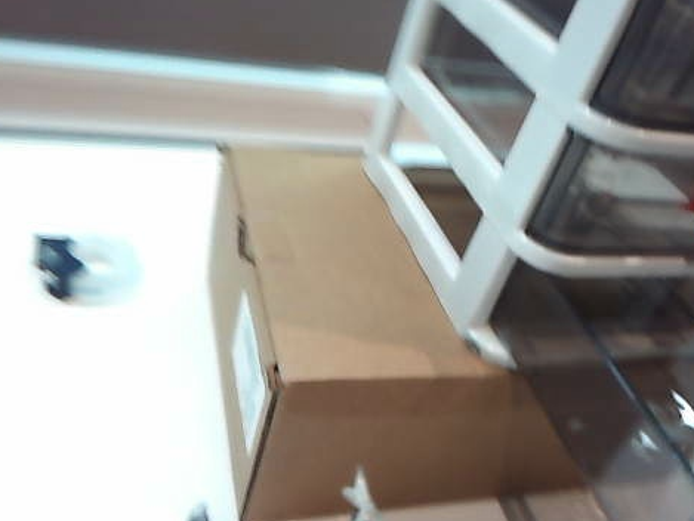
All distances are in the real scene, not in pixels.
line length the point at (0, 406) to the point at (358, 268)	17.2 centimeters
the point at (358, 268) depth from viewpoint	29.5 centimeters
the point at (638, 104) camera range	21.1 centimeters
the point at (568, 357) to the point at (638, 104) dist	9.9 centimeters
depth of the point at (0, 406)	30.2 centimeters
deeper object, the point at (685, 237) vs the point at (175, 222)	the point at (175, 222)
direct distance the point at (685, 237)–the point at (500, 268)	6.8 centimeters
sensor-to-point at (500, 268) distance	25.1 centimeters
